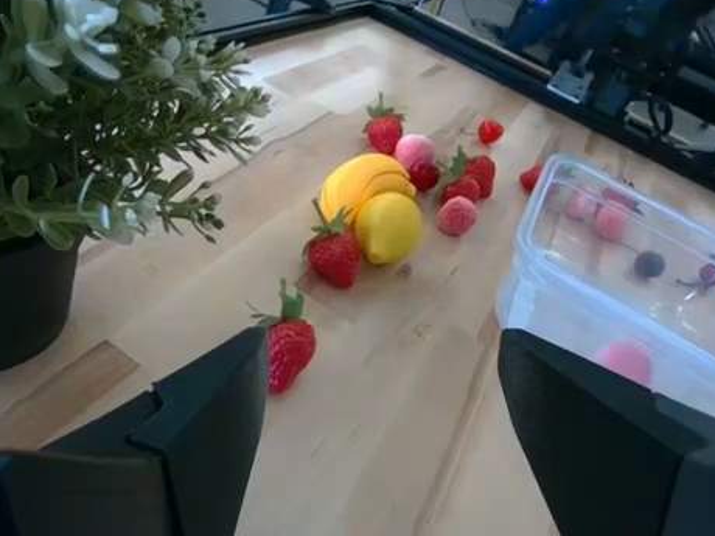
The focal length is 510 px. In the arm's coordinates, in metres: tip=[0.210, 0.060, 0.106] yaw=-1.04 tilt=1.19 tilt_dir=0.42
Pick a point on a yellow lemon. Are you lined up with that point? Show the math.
Yellow lemon: at (389, 222)
Going straight down, the gripper lands at: (290, 533)
Offset right in the picture ≈ 0.046 m
Offset up in the picture ≈ 0.175 m
Picture right, in the arm's axes = (cos(yaw), sin(yaw)) = (cos(-1.04), sin(-1.04)) = (0.506, -0.862)
Picture up, in the arm's axes = (-sin(yaw), cos(yaw)) = (0.862, 0.506)
Move = offset right × picture right + offset up × picture up = 0.046 × (0.506, -0.862) + 0.175 × (0.862, 0.506) = (0.174, 0.049) m
New position = tip + move = (0.210, 0.060) + (0.174, 0.049) = (0.384, 0.109) m
Length of the move = √(0.174² + 0.049²) = 0.181 m
Lined up (within 0.02 m)? 0.181 ≥ 0.02, so no
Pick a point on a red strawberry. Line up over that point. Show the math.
Red strawberry: at (296, 358)
Going straight down, the gripper lands at: (290, 533)
Offset right in the picture ≈ -0.005 m
Offset up in the picture ≈ 0.071 m
Picture right, in the arm's axes = (cos(yaw), sin(yaw)) = (cos(-1.04), sin(-1.04)) = (0.506, -0.862)
Picture up, in the arm's axes = (-sin(yaw), cos(yaw)) = (0.862, 0.506)
Move = offset right × picture right + offset up × picture up = -0.005 × (0.506, -0.862) + 0.071 × (0.862, 0.506) = (0.059, 0.040) m
New position = tip + move = (0.210, 0.060) + (0.059, 0.040) = (0.269, 0.100) m
Length of the move = √(0.059² + 0.040²) = 0.071 m
Lined up before the move (within 0.02 m)? 0.071 ≥ 0.02, so no
